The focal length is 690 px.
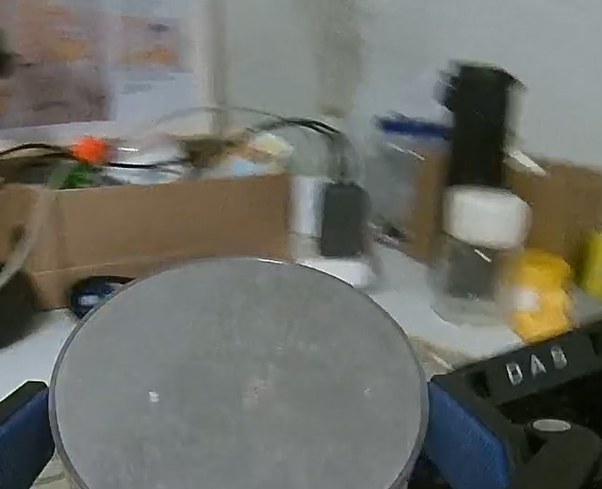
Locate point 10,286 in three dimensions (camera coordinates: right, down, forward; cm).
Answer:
(-21.5, 3.2, 48.3)

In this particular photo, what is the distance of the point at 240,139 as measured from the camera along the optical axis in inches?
28.79

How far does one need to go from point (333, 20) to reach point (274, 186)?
1.258 feet

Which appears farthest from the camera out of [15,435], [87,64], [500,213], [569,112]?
[569,112]

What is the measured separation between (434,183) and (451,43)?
0.759 feet

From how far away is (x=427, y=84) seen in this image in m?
0.877

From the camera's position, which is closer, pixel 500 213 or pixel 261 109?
pixel 500 213

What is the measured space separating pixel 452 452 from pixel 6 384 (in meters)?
0.348

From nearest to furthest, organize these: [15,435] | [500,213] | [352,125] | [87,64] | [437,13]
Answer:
[15,435]
[500,213]
[87,64]
[437,13]
[352,125]

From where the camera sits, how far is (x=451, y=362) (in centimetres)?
48.3

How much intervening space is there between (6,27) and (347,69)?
51.1cm

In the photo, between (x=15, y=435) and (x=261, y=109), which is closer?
(x=15, y=435)

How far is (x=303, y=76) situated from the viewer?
92.7 centimetres

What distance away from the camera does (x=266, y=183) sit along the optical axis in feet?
2.167

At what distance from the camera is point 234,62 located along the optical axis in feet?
2.749

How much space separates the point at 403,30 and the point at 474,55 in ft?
0.379

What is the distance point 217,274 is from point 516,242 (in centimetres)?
46.1

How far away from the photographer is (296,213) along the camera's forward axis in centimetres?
70.2

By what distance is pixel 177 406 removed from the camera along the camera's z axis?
115 millimetres

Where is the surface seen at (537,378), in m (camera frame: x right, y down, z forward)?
(0.078, 0.044, 0.215)

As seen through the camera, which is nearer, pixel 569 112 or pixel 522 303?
pixel 522 303

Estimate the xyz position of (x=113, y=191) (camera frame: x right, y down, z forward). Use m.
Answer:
(-0.150, -0.042, 0.539)

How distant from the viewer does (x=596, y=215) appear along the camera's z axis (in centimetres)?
66.7
